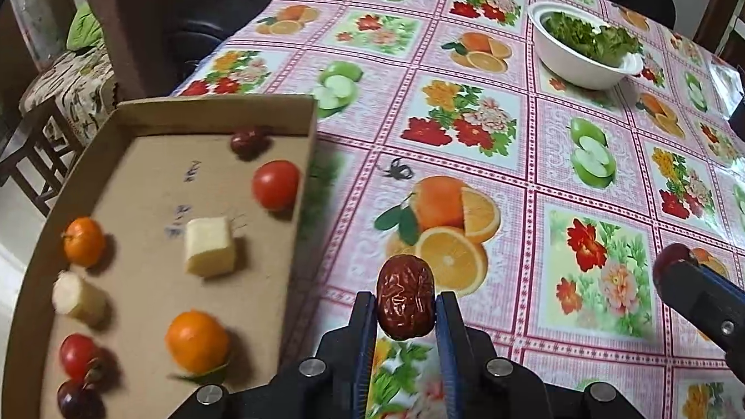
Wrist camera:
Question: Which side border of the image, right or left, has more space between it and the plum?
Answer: left

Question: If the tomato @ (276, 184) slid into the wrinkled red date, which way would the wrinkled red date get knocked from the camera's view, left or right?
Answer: right

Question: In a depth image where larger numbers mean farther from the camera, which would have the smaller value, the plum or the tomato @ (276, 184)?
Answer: the plum

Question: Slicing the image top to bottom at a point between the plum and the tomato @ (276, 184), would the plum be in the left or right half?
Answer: right

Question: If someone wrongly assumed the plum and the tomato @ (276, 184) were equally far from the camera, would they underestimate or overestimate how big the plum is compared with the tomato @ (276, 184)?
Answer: overestimate

